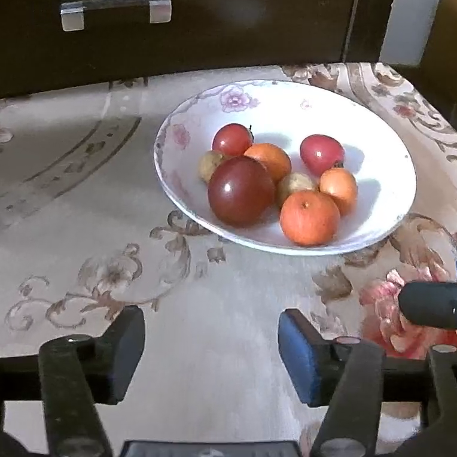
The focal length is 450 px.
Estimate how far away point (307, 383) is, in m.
0.103
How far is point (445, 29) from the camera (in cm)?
77.1
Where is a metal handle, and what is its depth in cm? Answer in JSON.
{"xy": [161, 7], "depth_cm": 31.1}
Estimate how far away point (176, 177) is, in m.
0.272
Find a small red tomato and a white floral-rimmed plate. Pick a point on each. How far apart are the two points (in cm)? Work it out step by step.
Small red tomato: pixel (320, 153), depth ≈ 28.6 cm
White floral-rimmed plate: pixel (281, 112), depth ≈ 33.6 cm
Difference in the image plane ≈ 4.2 cm
Depth difference = 33.6 - 28.6 = 5.0 cm
Total distance = √(difference in the image plane² + depth difference²) = √(4.2² + 5.0²) = 6.5 cm
